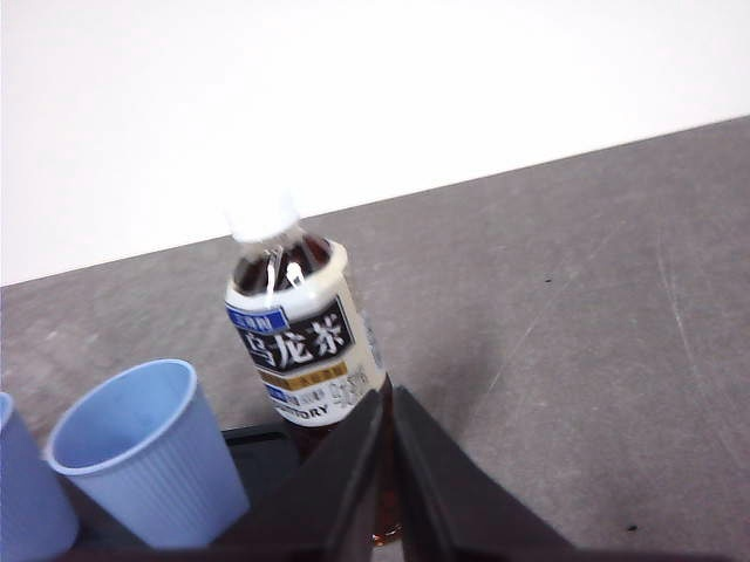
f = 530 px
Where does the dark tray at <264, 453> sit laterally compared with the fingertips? About 8.7 centimetres to the left, I think.
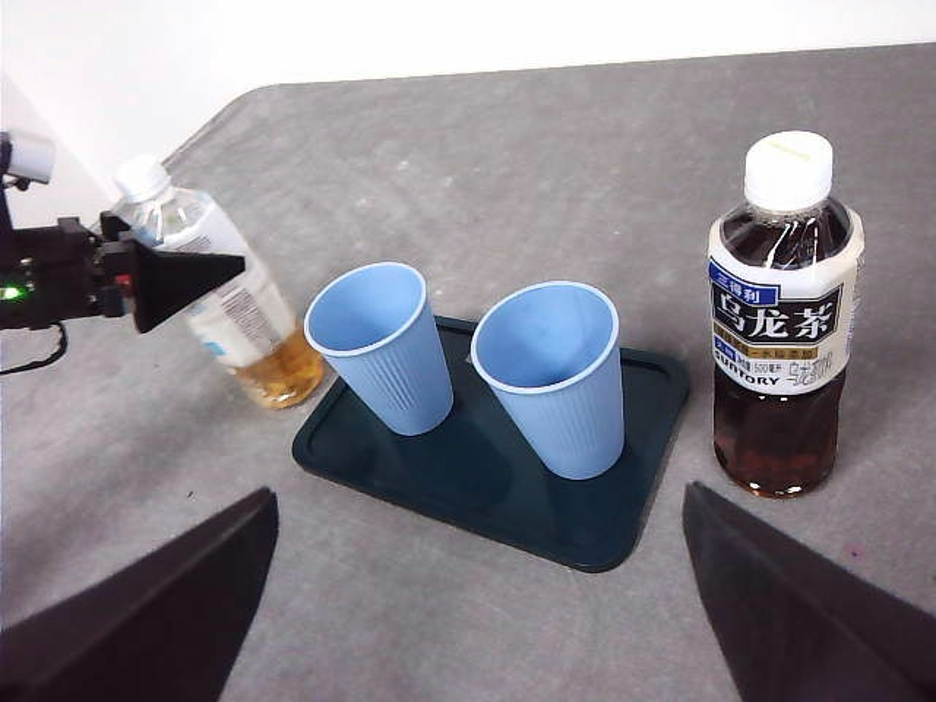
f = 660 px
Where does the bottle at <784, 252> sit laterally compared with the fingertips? About 11.9 centimetres to the right, I think.
